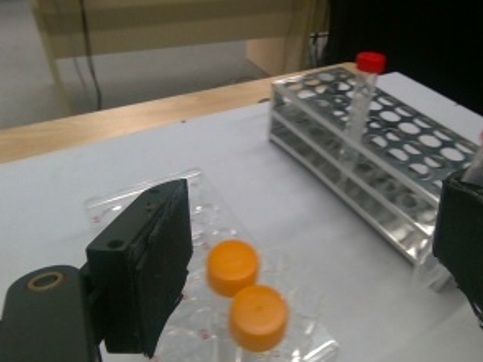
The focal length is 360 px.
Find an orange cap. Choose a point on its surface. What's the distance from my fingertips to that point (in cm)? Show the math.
Where the fingertips would meet: pixel (308, 202), depth ≈ 11.2 cm
Orange cap: pixel (257, 315), depth ≈ 12.1 cm
Forward = object depth − fingertip depth = 12.1 − 11.2 = 0.9 cm
Right of the fingertips ≈ -1.6 cm
Down from the fingertips ≈ 3.8 cm
Total distance = √(forward² + right² + down²) = √(0.9² + (-1.6)² + 3.8²) = 4.2 cm
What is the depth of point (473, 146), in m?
0.313
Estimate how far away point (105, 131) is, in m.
0.437
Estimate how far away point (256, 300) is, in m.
0.124
